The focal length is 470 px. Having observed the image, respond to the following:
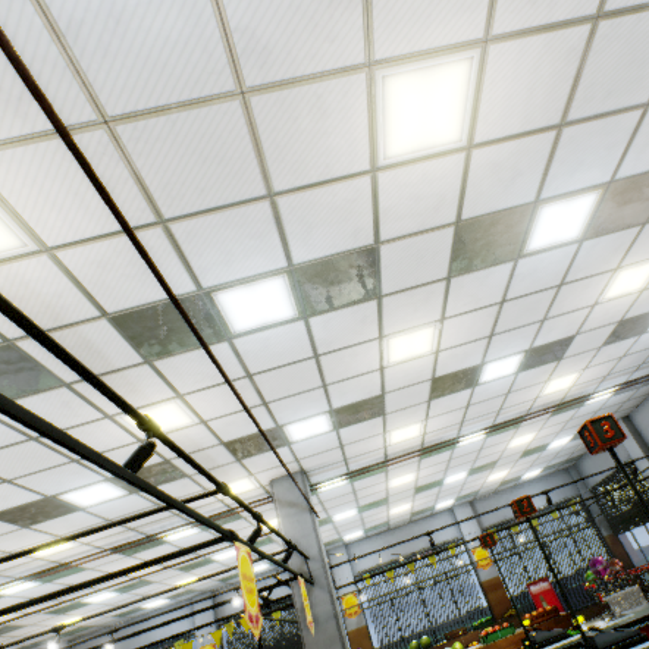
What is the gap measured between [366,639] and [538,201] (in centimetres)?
1644

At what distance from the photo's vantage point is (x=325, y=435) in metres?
8.44

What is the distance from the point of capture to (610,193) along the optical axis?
16.4 ft

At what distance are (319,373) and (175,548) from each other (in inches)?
308

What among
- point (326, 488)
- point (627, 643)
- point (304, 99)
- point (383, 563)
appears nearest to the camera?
point (304, 99)

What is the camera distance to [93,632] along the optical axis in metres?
17.5

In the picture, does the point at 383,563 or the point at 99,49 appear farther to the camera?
the point at 383,563

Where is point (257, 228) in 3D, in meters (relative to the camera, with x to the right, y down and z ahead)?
(-0.56, -0.83, 4.24)

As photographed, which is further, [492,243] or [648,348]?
[648,348]

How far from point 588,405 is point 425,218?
975 centimetres

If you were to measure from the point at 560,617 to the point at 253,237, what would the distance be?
34.3 ft

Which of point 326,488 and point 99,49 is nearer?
point 99,49

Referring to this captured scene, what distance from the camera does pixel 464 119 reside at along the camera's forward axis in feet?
12.5

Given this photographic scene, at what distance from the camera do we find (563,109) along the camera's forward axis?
3959 mm

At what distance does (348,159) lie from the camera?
3.88 metres

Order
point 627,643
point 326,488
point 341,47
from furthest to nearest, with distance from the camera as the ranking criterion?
point 326,488 > point 627,643 > point 341,47

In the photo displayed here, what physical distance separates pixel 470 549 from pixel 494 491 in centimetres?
253

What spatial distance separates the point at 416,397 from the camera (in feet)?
26.7

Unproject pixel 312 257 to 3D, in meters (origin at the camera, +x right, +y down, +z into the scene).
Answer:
(-0.10, -0.65, 4.69)

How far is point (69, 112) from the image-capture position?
3.15 metres

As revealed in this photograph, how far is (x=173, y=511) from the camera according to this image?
952 cm

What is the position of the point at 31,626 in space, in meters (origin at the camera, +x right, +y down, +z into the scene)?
(-8.26, 8.65, 14.01)

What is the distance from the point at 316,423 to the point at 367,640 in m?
12.3
